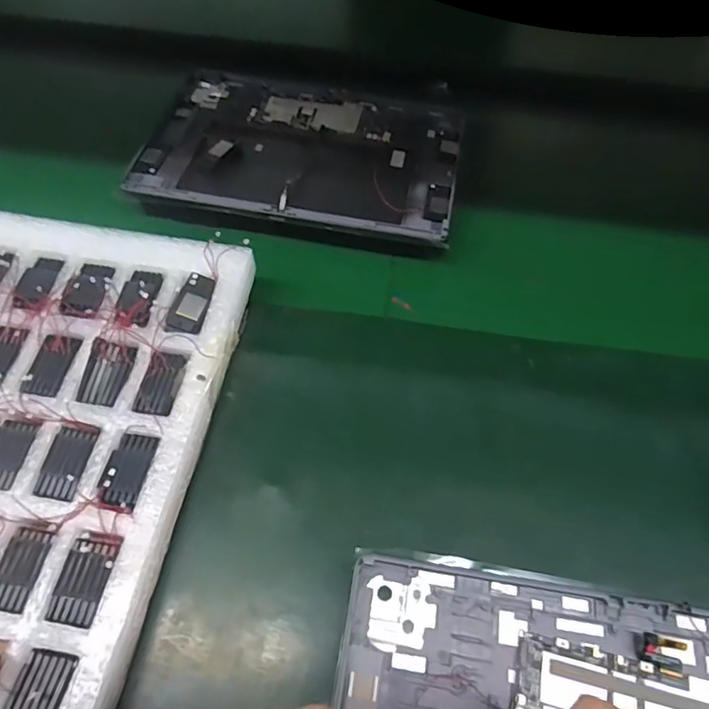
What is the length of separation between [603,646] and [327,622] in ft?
0.441

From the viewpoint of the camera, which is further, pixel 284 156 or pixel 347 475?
pixel 284 156

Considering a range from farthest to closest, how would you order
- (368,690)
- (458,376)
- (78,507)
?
(458,376) > (78,507) > (368,690)

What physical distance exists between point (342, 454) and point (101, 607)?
148 mm

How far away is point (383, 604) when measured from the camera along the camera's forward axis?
0.269 metres

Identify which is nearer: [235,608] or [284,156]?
[235,608]

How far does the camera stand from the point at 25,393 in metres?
0.313

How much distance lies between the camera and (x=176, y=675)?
27.1 centimetres

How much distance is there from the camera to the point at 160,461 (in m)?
0.296

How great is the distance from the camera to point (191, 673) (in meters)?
0.272

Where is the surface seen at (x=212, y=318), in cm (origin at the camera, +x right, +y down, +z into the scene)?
(-8.8, -2.2, 34.1)

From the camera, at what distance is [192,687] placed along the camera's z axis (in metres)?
0.269

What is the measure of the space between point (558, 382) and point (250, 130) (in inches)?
12.58

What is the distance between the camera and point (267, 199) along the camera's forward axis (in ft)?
1.400

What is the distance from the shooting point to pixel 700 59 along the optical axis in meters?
0.901

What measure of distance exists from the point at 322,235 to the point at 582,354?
20.6cm

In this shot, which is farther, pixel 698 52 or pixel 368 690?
pixel 698 52

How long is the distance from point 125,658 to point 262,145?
37.3 cm

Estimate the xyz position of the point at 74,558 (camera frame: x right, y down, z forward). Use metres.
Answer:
(-0.139, 0.101, 0.273)

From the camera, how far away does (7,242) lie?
0.365 meters

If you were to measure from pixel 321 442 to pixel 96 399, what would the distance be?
0.134 metres

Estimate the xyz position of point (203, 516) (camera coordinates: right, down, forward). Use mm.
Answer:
(-85, 91, 309)

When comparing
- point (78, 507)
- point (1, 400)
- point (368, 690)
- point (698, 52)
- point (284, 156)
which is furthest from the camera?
point (698, 52)
